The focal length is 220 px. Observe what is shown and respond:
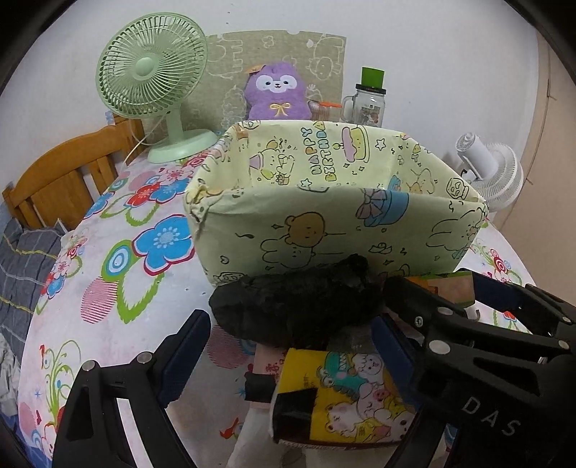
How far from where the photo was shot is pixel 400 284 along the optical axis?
0.102 metres

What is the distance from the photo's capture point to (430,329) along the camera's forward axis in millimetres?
66

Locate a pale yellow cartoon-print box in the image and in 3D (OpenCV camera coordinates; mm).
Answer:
(335, 230), at (23, -11, 110)

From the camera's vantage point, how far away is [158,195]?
28.4cm

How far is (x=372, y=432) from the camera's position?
6.8 cm

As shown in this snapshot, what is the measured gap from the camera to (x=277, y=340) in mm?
116

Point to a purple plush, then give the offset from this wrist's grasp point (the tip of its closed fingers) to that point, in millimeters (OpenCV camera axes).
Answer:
(276, 93), offset (-28, -367, 250)

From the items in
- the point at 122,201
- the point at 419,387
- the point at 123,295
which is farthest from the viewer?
the point at 122,201

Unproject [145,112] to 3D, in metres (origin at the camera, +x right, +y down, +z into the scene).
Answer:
(-0.261, -0.251, 0.275)

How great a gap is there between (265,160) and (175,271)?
14.7 cm

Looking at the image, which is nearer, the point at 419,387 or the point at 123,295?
the point at 419,387

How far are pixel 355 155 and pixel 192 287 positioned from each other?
21.4cm

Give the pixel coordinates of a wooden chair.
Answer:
[60,180]

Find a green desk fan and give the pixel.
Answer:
(155, 78)

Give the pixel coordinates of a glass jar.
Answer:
[366, 101]

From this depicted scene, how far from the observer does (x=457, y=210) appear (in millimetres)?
104

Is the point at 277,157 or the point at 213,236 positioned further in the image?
the point at 277,157

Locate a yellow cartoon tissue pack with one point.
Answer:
[342,396]

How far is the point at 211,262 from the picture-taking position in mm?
123

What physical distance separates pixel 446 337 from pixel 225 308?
0.363 ft

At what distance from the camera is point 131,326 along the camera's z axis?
5.70 inches

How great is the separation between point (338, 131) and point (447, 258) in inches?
6.45

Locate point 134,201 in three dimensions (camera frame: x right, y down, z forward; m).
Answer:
(-0.243, -0.078, 0.278)
